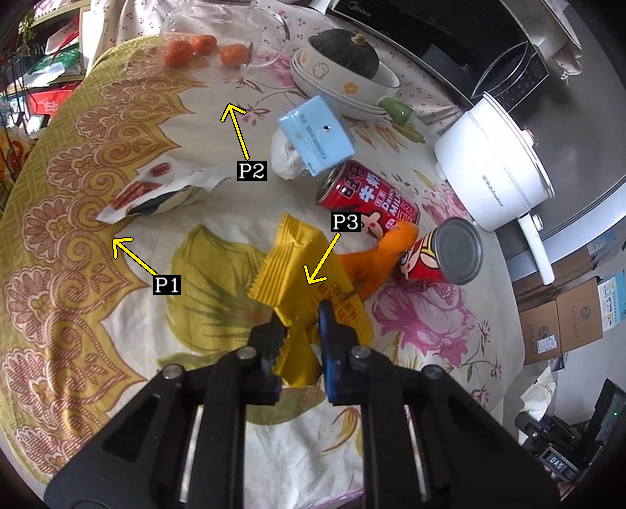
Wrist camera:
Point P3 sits 11.5 cm from the camera.
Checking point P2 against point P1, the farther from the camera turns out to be point P2.
